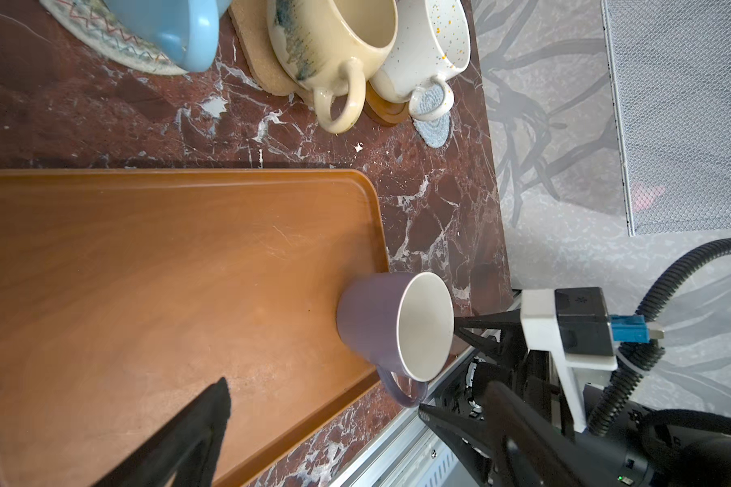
1. Up or down, going by the wrist camera, to point the end effector at the white cup at pixel x=428, y=56?
In image space, the end effector points at the white cup at pixel x=428, y=56 after moving up.
2. Looking at the image, how far left or right of the fingertips is the white cup at pixel x=428, y=56? No need to be exact.
Measured left/right from the fingertips, the white cup at pixel x=428, y=56 sits 3 inches to the right.
3. The white cup at pixel x=428, y=56 — depth? No need to be exact.
From where the picture was taken, the white cup at pixel x=428, y=56 is about 11 inches away.
